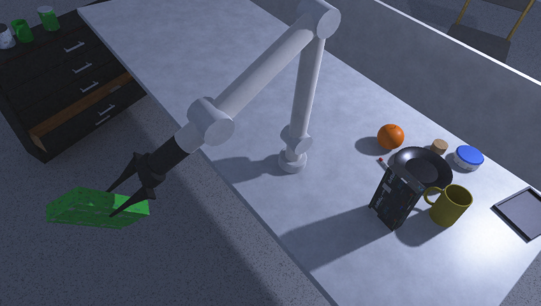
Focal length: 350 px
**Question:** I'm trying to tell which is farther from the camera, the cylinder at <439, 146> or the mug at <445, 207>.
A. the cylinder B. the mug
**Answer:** A

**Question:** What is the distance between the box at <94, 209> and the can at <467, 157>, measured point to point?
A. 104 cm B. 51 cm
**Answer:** A

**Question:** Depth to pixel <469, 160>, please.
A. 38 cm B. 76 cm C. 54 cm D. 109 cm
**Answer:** D

